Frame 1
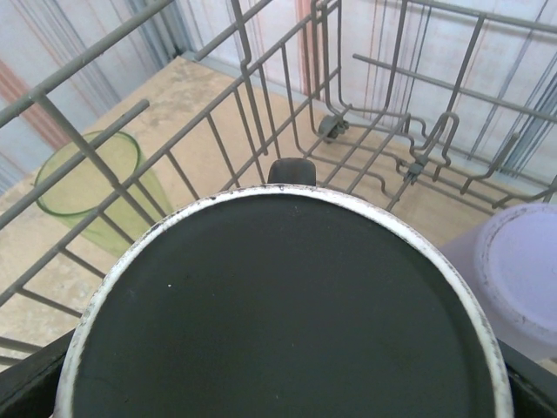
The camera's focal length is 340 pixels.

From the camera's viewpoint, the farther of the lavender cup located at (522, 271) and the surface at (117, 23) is the surface at (117, 23).
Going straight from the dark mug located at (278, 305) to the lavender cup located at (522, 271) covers 12.2 centimetres.
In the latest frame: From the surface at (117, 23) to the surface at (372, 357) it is 62.8 centimetres.
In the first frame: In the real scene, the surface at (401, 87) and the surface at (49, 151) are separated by 53.5 centimetres, point to point.
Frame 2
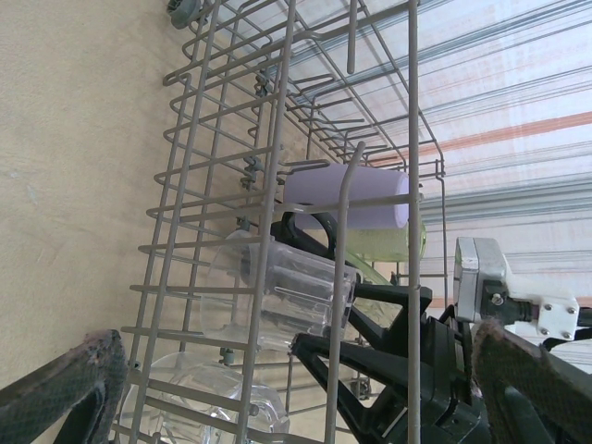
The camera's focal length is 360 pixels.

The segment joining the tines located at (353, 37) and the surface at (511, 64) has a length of 40.5 centimetres.
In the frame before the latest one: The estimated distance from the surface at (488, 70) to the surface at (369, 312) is 34.4 centimetres.
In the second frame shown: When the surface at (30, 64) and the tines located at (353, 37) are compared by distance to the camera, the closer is the tines located at (353, 37).
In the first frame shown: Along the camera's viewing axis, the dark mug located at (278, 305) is 7.1 centimetres out.
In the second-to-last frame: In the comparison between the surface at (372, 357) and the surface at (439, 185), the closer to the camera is the surface at (372, 357).
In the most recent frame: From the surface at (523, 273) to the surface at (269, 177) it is 86.7 centimetres.
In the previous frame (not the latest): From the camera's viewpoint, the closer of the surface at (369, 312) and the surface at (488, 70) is the surface at (369, 312).
